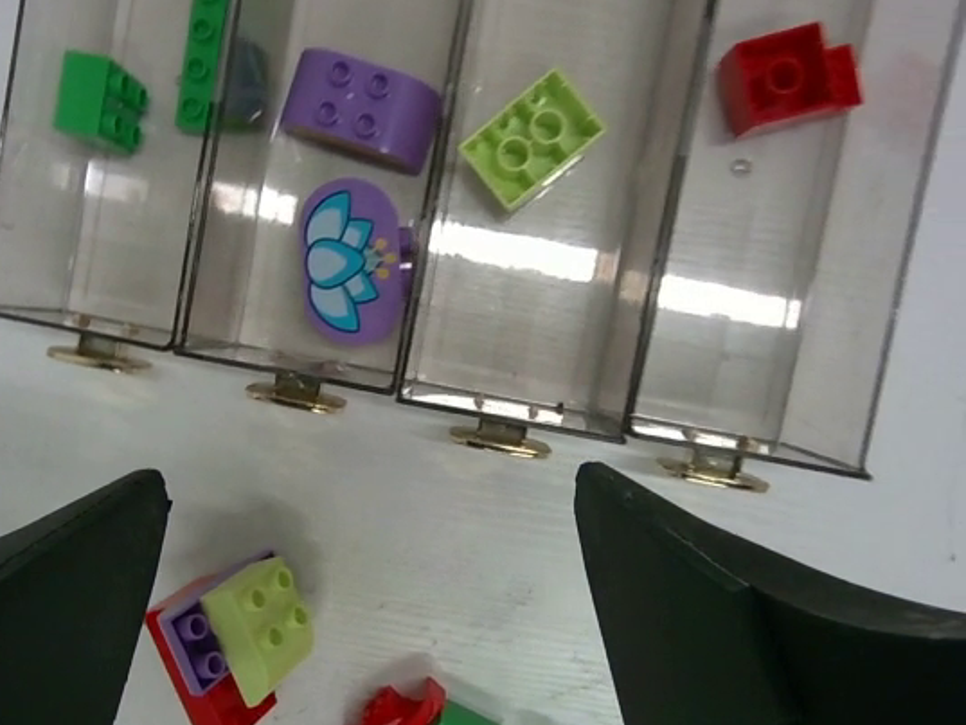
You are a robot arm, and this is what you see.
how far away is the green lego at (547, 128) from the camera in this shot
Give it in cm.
27.6 cm
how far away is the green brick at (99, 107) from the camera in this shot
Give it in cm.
27.5 cm
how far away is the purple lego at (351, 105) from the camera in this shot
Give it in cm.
27.7 cm
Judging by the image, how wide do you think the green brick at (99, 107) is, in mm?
34 mm
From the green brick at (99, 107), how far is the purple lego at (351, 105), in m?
0.098 m
